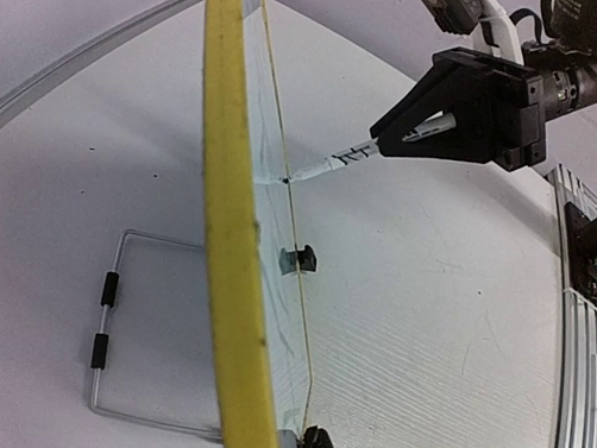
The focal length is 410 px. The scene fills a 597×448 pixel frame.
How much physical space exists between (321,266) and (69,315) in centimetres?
22.7

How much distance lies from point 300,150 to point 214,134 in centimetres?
41.5

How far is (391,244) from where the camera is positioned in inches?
16.78

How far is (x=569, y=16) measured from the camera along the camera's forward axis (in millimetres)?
209

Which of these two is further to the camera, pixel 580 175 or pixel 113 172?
pixel 580 175

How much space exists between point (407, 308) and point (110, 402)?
28.3cm

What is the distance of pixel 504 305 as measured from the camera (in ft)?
1.452

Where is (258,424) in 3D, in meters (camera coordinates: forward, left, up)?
(0.037, 0.004, -0.020)

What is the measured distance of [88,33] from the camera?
17.61 inches

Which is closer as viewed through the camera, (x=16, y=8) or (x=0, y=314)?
(x=0, y=314)

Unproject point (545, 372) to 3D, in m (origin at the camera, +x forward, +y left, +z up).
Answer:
(0.410, -0.303, -0.180)

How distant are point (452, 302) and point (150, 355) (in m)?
0.310

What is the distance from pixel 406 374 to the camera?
1.133ft

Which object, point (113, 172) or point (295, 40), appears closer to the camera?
point (113, 172)

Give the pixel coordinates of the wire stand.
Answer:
(110, 290)

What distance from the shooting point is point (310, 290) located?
14.18 inches

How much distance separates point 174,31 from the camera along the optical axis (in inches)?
19.69

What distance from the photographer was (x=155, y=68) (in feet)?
1.470
